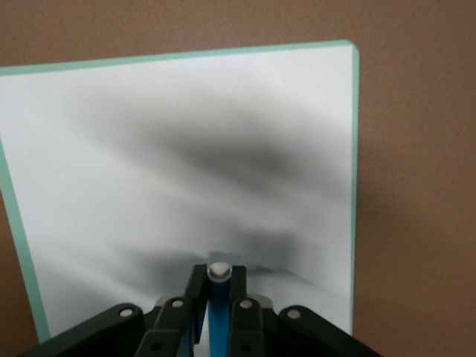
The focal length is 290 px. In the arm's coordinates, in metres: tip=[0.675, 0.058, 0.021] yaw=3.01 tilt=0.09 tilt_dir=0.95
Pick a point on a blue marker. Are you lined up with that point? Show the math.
Blue marker: pixel (219, 316)
Spot straight below the gripper: (220, 284)
Error right in the image ≈ 0.001 m
Error up in the image ≈ -0.008 m
Image right, in the arm's axes = (cos(yaw), sin(yaw)) = (cos(3.01), sin(3.01)) = (-0.991, 0.131)
Image up, in the arm's axes = (-sin(yaw), cos(yaw)) = (-0.131, -0.991)
Move = error right × image right + error up × image up = 0.001 × (-0.991, 0.131) + (-0.008) × (-0.131, -0.991) = (0.000, 0.008) m
New position = tip + move = (0.675, 0.058) + (0.000, 0.008) = (0.675, 0.066) m
Length of the move = √(0.000² + 0.008²) = 0.008 m
Lined up (within 0.02 m)? 0.008 < 0.02, so yes
